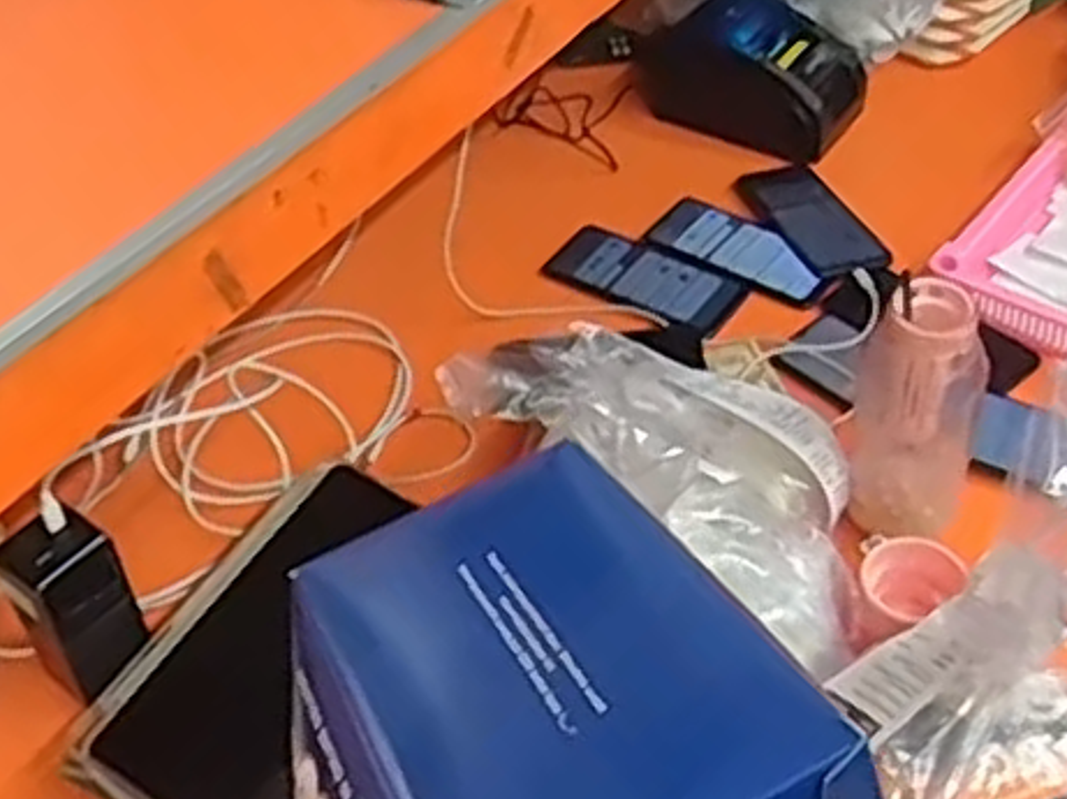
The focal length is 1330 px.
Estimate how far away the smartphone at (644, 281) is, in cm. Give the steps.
Opposite edges: (561, 247), (732, 314)
Real size across the view ≈ 15.8 cm
Apparent size = √((732 - 561)² + (314 - 247)²) = 184 px
Depth = focal length · real size / apparent size = 1330 · 15.8 / 184 = 114.2 cm
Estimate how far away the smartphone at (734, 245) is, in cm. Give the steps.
Opposite edges: (661, 217), (823, 286)
Real size across the view ≈ 15.4 cm
Apparent size = √((823 - 661)² + (286 - 217)²) = 176 px
Depth = focal length · real size / apparent size = 1330 · 15.4 / 176 = 116.4 cm
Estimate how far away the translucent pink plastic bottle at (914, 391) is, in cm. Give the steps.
Opposite edges: (944, 279), (884, 537)
Real size across the view ≈ 17.3 cm
Apparent size = √((944 - 884)² + (537 - 279)²) = 265 px
Depth = focal length · real size / apparent size = 1330 · 17.3 / 265 = 86.8 cm
